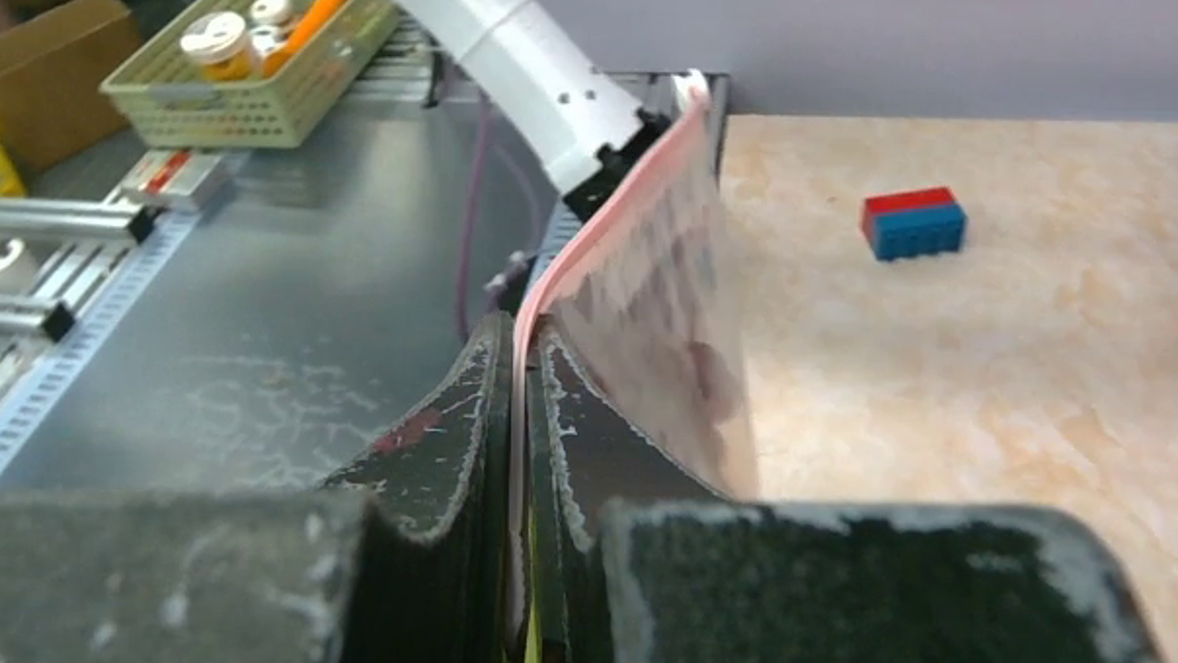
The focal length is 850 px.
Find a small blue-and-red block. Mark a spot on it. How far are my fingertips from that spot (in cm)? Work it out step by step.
Where the fingertips would meet: pixel (523, 331), depth ≈ 14.9 cm
Small blue-and-red block: pixel (909, 219), depth ≈ 61.9 cm
Ahead = object depth − fingertip depth = 61.9 − 14.9 = 47.0 cm
Right of the fingertips ≈ 27.1 cm
Down from the fingertips ≈ -1.7 cm
Straight-line distance = √(ahead² + right² + down²) = √(47.0² + 27.1² + (-1.7)²) = 54.3 cm
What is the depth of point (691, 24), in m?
0.824
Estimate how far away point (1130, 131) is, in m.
0.700
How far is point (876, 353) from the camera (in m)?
0.575
